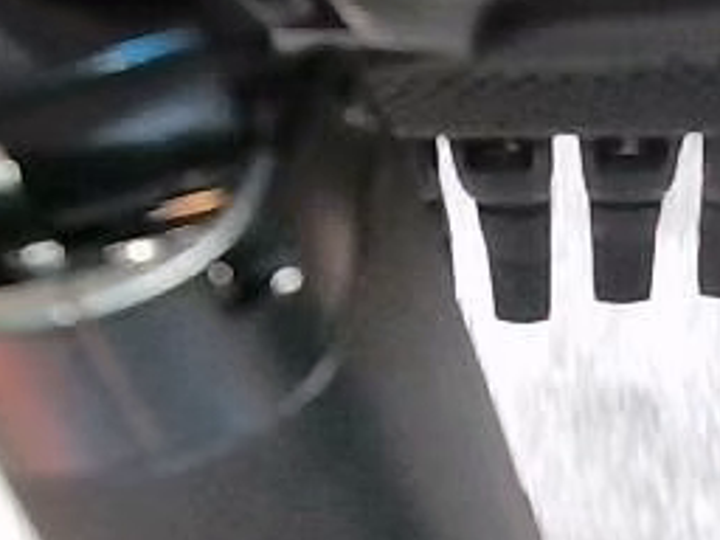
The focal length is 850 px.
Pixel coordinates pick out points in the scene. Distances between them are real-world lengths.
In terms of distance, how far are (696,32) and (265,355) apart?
0.036 metres

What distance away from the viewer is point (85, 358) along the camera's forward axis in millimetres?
59

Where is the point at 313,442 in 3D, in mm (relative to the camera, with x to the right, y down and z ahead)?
(-3, 13, 64)

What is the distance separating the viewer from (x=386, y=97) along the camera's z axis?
0.067 meters

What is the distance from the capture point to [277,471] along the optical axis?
0.063 metres

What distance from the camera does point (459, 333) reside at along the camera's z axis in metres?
0.077

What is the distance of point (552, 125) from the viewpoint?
7.1 centimetres

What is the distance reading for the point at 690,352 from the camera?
1.459ft

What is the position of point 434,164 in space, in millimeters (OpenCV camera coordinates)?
(7, -10, 79)

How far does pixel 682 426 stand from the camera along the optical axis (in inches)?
16.89

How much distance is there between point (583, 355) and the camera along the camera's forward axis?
46.9 cm

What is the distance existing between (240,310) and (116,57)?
0.056 feet

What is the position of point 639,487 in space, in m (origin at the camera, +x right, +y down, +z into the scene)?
(0.147, 0.115, 0.424)

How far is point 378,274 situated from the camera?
0.066 metres

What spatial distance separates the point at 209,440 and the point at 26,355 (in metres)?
0.012
